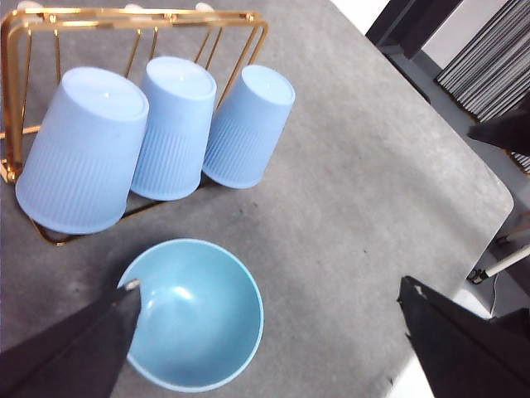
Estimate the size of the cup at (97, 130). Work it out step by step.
True span ≈ 12.6 cm
Endpoints: (56, 231), (120, 76)
Apparent span = sqrt((120 - 56)^2 + (231 - 76)^2) = 168 px
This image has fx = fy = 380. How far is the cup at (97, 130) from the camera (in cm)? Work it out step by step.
Distance = focal length * true span / apparent span = 380 * 12.6 / 168 = 28.5 cm
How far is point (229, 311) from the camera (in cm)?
33.8
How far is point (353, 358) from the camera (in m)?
0.407
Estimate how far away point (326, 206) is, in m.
0.526
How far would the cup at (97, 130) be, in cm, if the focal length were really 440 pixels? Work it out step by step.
Distance = focal length * true span / apparent span = 440 * 12.6 / 168 = 33.0 cm
